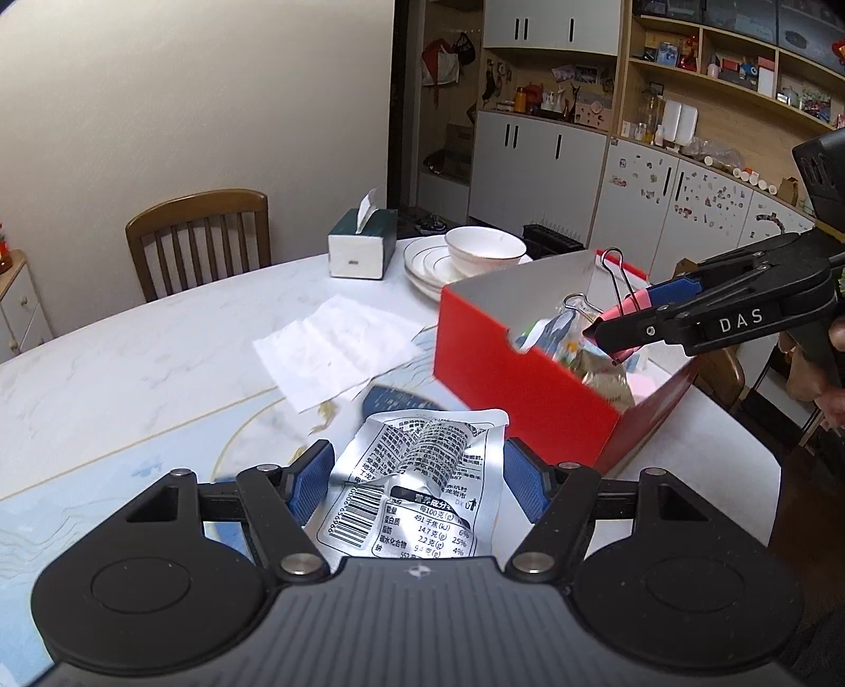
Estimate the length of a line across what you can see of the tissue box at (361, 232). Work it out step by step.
Real size ≈ 13.0 cm
Opposite edges: (360, 279), (363, 197)
Apparent size = √((363 - 360)² + (279 - 197)²) = 82 px
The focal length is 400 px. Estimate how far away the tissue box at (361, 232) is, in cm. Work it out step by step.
Depth = focal length × real size / apparent size = 400 × 13.0 / 82 = 63.4 cm
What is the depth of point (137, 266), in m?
0.953
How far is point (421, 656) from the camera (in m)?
0.040
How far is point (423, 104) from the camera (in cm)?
274.9
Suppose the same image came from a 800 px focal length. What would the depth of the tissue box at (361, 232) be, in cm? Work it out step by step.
Depth = focal length × real size / apparent size = 800 × 13.0 / 82 = 126.8 cm
